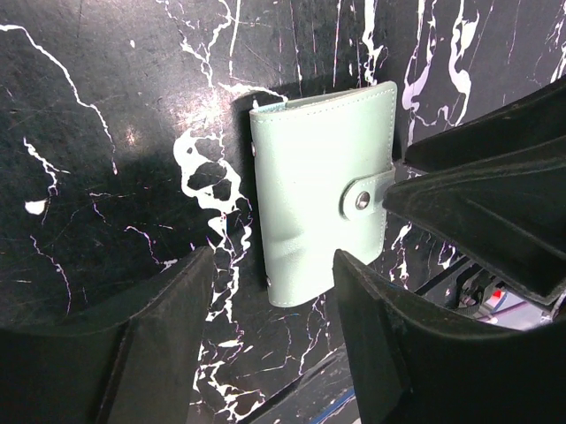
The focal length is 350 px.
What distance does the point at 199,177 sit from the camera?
145mm

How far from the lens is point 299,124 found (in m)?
0.139

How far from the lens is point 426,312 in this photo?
8.0 cm

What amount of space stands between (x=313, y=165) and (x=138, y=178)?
0.237 ft

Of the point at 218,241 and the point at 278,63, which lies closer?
the point at 278,63

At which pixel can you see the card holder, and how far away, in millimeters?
(320,189), 159 millimeters

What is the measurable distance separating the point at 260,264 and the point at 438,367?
13.6cm

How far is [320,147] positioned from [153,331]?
10.2cm

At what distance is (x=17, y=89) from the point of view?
0.101 meters

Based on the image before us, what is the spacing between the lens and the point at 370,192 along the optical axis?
17.7 centimetres

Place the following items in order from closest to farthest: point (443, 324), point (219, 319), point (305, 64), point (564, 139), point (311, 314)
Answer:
1. point (443, 324)
2. point (564, 139)
3. point (305, 64)
4. point (219, 319)
5. point (311, 314)

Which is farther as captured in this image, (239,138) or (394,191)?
(394,191)

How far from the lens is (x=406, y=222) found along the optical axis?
0.248 meters

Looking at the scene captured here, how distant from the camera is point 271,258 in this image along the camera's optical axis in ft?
0.558

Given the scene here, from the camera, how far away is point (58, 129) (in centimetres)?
11.1

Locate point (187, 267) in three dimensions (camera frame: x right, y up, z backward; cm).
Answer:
(-3.0, -1.7, -11.5)

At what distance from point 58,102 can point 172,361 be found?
0.086 m

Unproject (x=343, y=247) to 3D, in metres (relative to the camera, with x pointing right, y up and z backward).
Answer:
(0.036, -0.017, -0.184)
